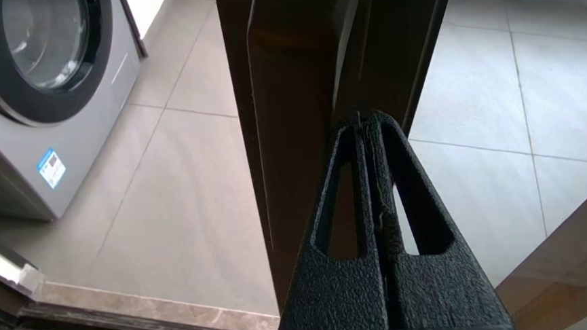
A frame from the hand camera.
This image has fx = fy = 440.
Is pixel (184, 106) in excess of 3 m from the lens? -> no
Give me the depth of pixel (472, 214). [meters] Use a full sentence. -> Pixel (472, 214) has a depth from the camera of 1.21 m.
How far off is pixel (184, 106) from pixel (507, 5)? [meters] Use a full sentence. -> As the crow flies, pixel (507, 5) to pixel (184, 106) is 1.32 m.
